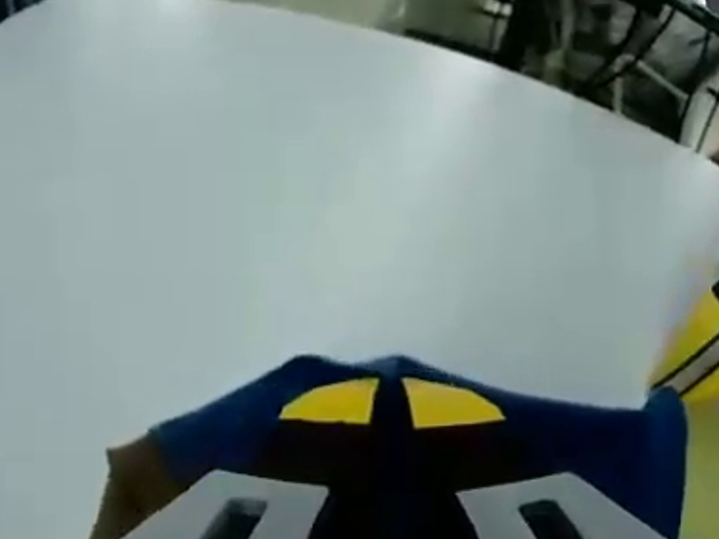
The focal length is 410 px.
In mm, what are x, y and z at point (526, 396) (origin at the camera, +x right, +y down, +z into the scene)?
(64, 52, 147)

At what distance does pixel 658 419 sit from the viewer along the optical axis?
131mm

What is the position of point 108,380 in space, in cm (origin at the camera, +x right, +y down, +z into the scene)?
(-9.9, 4.7, 13.5)

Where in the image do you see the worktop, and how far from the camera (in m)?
(240,179), 0.211 m

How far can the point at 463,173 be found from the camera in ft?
0.77

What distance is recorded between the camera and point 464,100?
29.3 centimetres

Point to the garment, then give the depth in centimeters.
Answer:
(606, 447), 13.0 centimeters

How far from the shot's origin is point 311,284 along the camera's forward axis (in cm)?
17.5

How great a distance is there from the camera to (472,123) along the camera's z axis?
272 mm

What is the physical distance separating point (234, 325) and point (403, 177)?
12.6cm

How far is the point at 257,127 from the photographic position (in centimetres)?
24.1

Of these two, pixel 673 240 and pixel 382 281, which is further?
pixel 673 240

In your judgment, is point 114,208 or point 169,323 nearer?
point 169,323

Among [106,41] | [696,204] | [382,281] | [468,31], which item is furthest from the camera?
[468,31]

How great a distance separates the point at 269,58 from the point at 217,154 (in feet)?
0.46

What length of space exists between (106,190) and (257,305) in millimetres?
117

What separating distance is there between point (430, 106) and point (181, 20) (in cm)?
30.5

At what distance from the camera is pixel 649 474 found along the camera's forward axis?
11.8cm

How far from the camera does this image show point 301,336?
0.16 m
